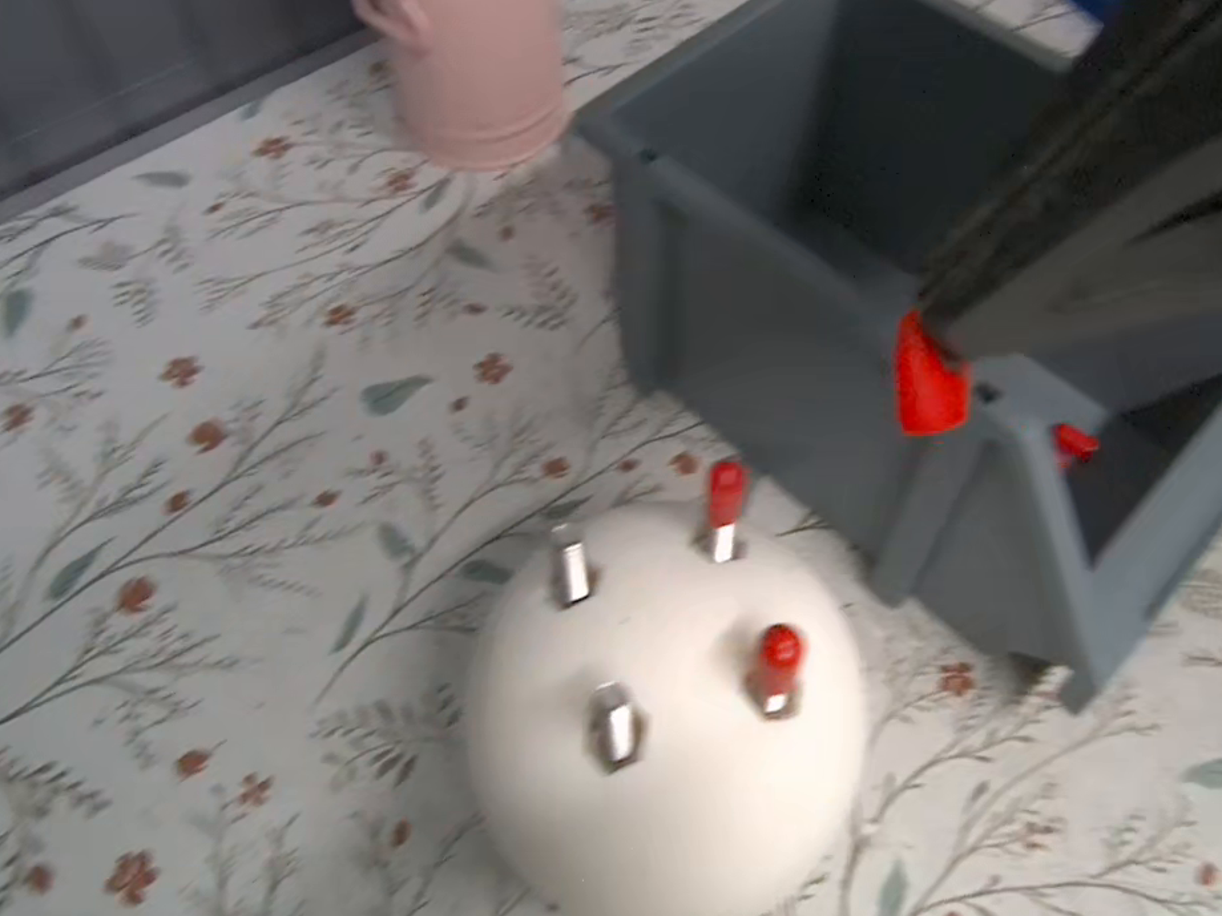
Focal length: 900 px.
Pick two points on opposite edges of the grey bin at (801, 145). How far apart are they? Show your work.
True span ≈ 25.9 cm
Opposite edges: (659, 59), (1212, 535)
Span in pixels = sqrt((1212 - 659)^2 + (535 - 59)^2) = 730 px
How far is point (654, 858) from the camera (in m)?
0.218
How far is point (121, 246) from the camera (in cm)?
45.7
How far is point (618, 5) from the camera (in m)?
0.555
